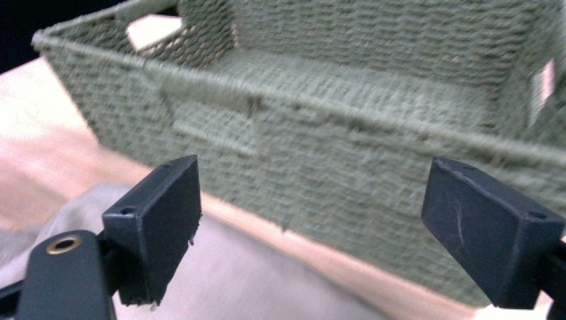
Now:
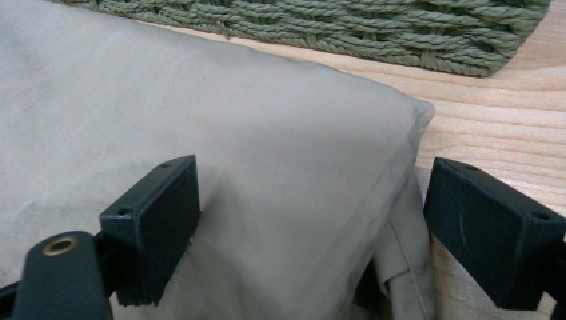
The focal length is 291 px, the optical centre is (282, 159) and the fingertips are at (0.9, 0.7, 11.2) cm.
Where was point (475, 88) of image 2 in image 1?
[466, 317]
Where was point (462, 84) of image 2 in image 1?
[456, 310]
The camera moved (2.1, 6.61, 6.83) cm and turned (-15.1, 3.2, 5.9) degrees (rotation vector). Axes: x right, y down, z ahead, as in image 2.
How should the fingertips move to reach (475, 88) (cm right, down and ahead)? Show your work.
Match in image 1: (466, 317)
Lens distortion: small
With the camera's turn undone = (466, 317) rotated by (15.1, -3.2, -5.9) degrees = (439, 209)
Shift in y = 209 - 88 = 121 px
Pixels from centre = 209 - 159 = 50 px
Depth = (focal length * move down - pixels from centre * move ahead) / shift = (291 * 6.61 - 50 * 6.83) / 121 = (1923.51 - 341.5) / 121 = 1582.01 / 121 = 13.1 cm
Right of the camera = (x - centre x) * depth / focal length = (475 - 282) * 13.1 / 291 = 8.7 cm
Down from the camera = (y - centre y) * depth / focal length = (88 - 159) * 13.1 / 291 = -3.2 cm
From the fingertips = (right, down, depth) - fingertips = (8.7, -3.2, 13.1) - (0.9, 0.7, 11.2) = (7.8, -3.9, 1.9) cm
Between the fingers? no
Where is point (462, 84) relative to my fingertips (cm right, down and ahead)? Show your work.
Match in image 1: (456, 310)
Lens distortion: small
With the camera's turn undone = (456, 310) rotated by (15.1, -3.2, -5.9) degrees = (431, 205)
Shift in y = 205 - 84 = 121 px
Pixels from centre = 205 - 159 = 46 px
Depth = (focal length * move down - pixels from centre * move ahead) / shift = (291 * 6.61 - 46 * 6.83) / 121 = (1923.51 - 314.18) / 121 = 1609.33 / 121 = 13.3 cm
Right of the camera = (x - centre x) * depth / focal length = (462 - 282) * 13.3 / 291 = 8.2 cm
Down from the camera = (y - centre y) * depth / focal length = (84 - 159) * 13.3 / 291 = -3.4 cm
From the fingertips = (right, down, depth) - fingertips = (8.2, -3.4, 13.3) - (0.9, 0.7, 11.2) = (7.3, -4.1, 2.1) cm
Between the fingers? no
